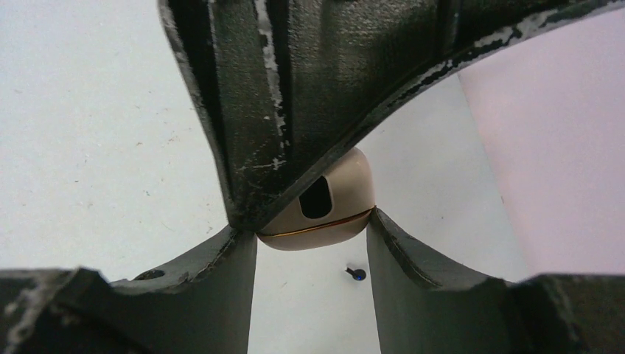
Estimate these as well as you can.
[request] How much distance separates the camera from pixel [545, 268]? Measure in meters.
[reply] 0.620 meters
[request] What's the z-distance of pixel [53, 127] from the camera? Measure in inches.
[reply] 10.6 inches
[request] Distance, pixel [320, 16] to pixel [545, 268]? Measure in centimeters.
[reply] 74.3 centimeters
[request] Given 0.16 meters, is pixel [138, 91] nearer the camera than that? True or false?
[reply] false
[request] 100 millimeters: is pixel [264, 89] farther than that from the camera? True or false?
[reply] false
